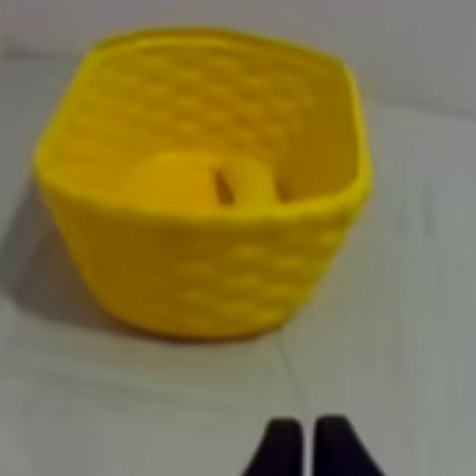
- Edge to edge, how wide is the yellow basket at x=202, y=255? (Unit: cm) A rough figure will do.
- 18 centimetres.
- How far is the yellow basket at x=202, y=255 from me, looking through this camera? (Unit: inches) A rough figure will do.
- 14 inches.
